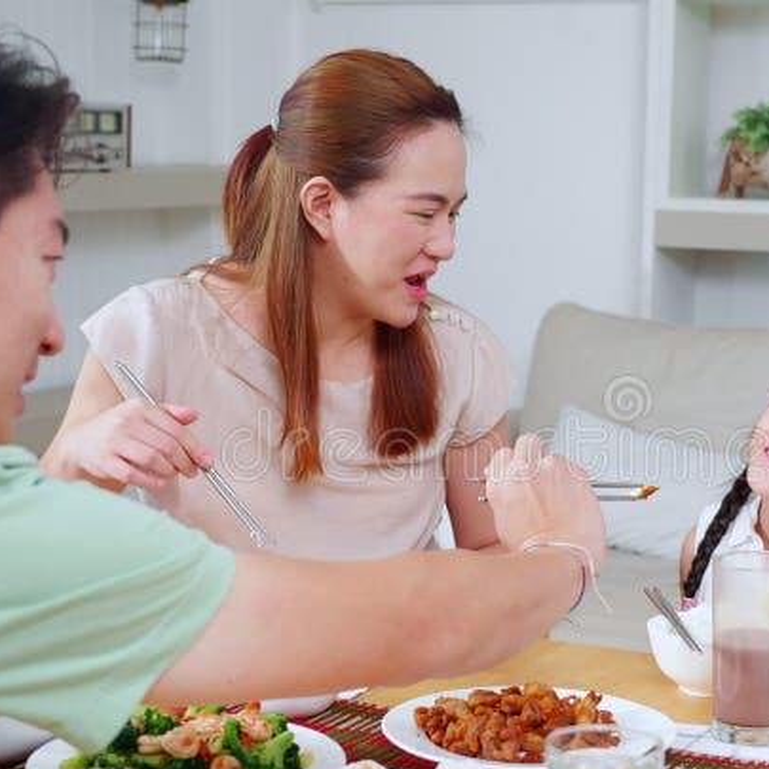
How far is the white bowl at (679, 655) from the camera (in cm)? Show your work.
Opposite edges: (701, 607), (701, 698)
Real size ≈ 8.9 cm
Size in pixels = 698 - 607 = 91 px
Focal length ≈ 1730 px
Distance from the camera = focal length × real size / size in pixels = 1730 × 8.9 / 91 = 169.2 cm
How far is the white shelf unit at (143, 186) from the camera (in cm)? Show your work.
Opposite edges: (60, 192), (222, 185)
Real size ≈ 37.2 cm
Size in pixels = √((222 - 60)² + (192 - 185)²) = 162 px
Distance from the camera = focal length × real size / size in pixels = 1730 × 37.2 / 162 = 397.3 cm
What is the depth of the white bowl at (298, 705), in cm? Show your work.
Opposite edges: (259, 704), (337, 699)
Real size ≈ 7.0 cm
Size in pixels = √((337 - 259)² + (704 - 699)²) = 78 px
Distance from the camera = focal length × real size / size in pixels = 1730 × 7.0 / 78 = 155.3 cm
